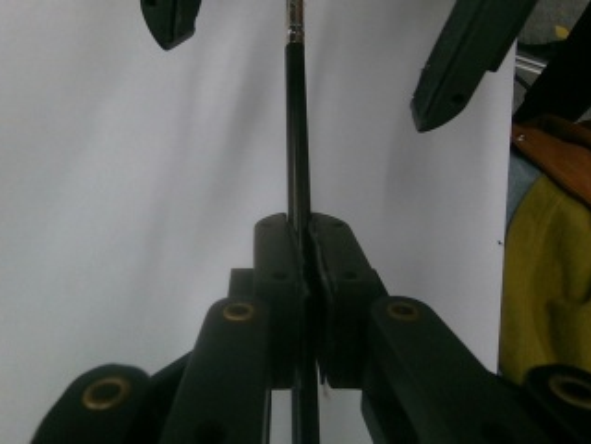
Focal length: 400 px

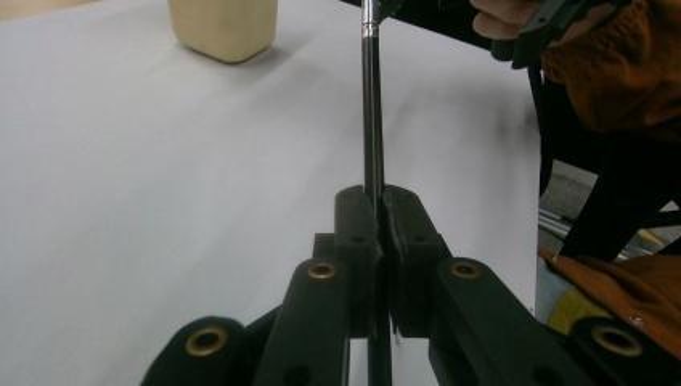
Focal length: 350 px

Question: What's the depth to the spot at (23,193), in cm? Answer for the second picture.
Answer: 19.7 cm

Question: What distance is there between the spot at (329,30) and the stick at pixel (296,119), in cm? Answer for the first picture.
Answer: 14.7 cm

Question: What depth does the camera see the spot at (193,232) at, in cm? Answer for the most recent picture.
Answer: 20.2 cm

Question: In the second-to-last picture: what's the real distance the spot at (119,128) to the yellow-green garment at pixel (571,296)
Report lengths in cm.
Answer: 26.2 cm

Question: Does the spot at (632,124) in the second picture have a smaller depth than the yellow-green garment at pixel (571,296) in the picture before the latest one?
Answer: No

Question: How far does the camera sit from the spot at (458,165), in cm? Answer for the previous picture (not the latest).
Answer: 20.5 cm

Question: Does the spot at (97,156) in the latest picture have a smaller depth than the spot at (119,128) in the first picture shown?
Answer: No

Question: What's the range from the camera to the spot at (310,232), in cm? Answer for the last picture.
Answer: 21.8 cm

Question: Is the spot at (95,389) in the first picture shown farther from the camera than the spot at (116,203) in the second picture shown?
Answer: No

